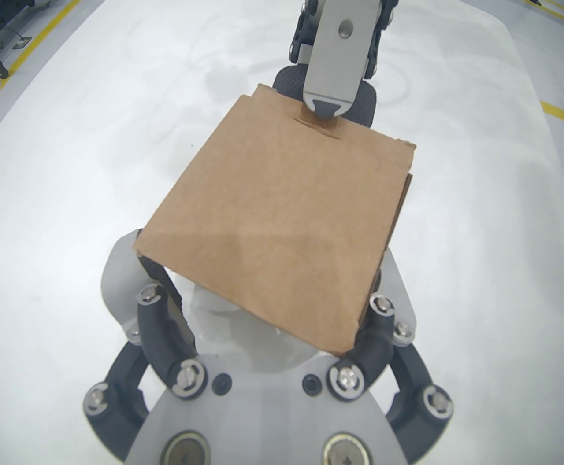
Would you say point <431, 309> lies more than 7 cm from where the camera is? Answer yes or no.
Yes.
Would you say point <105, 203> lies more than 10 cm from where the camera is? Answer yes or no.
Yes.
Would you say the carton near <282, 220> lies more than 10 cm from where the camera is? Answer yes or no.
No.
